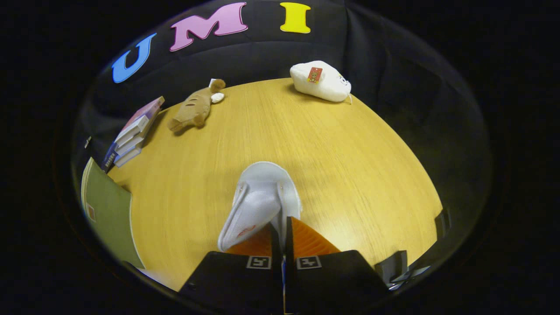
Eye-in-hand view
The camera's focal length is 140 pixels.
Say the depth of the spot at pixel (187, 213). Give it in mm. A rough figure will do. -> 187 mm
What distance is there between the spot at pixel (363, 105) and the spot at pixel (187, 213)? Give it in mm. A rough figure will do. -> 549 mm
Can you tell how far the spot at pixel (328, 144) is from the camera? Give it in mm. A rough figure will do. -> 269 mm
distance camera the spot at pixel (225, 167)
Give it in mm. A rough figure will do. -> 244 mm
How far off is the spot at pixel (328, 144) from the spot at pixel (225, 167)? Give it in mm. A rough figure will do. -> 201 mm
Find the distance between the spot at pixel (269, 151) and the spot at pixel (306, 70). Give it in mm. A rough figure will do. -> 292 mm
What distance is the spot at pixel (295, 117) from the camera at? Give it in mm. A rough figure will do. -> 332 mm
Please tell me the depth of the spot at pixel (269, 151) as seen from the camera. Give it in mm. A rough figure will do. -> 263 mm
